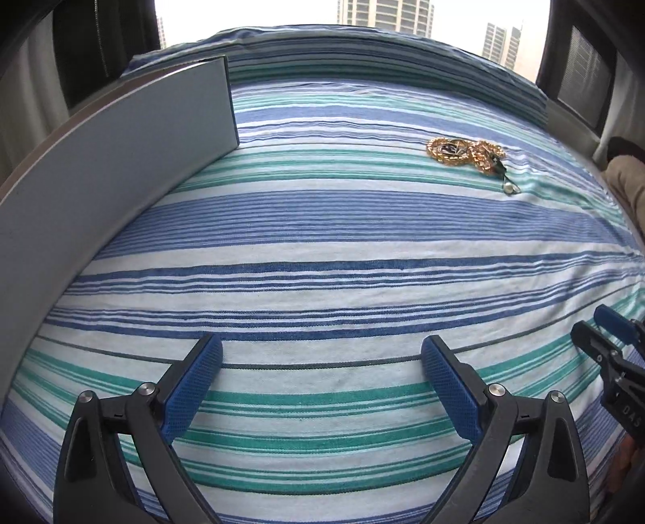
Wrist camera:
From where the picture was taken, point column 282, row 173 is about 18.7 cm away.
Comparing point column 277, row 209 and point column 198, row 401, the smaller distance from the camera belongs to point column 198, row 401.
Of the two, point column 148, row 356 and point column 500, row 162, the one nearest the camera is point column 148, row 356.
Seen from the camera, point column 187, row 139 lies at a depth of 16.5 cm.
